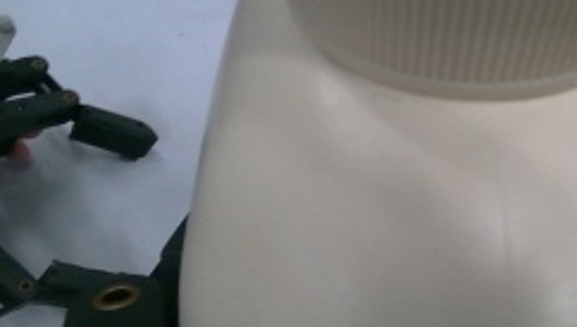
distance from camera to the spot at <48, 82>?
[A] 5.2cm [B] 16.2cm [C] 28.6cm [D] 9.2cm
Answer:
C
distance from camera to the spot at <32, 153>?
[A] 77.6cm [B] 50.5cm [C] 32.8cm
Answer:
C
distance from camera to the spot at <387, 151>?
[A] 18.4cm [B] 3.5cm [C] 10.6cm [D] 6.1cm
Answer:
D
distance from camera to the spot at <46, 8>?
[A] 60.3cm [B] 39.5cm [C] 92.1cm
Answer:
B
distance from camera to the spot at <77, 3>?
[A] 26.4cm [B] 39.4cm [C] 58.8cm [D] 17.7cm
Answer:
B
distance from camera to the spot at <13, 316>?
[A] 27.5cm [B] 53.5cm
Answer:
A
